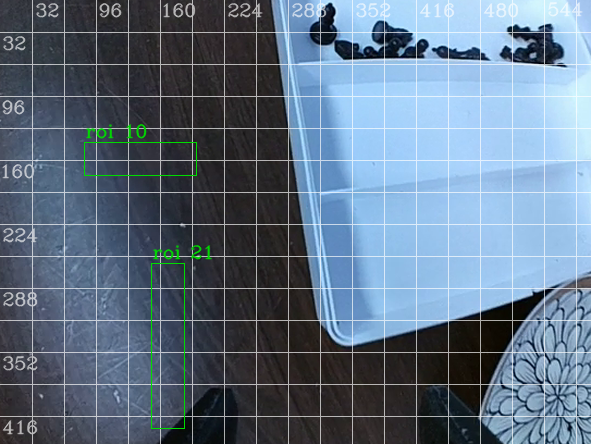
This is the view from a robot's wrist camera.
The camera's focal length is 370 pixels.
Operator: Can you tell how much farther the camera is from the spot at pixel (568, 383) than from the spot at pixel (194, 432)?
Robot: About 6.1 in.
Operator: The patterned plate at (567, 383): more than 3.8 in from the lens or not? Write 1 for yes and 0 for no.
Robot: 1
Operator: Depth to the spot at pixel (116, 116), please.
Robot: About 9.0 in.
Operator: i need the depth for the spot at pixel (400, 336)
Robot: About 9.0 in.
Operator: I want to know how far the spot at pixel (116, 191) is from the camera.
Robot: About 8.8 in.
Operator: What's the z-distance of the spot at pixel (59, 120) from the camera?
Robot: About 8.8 in.
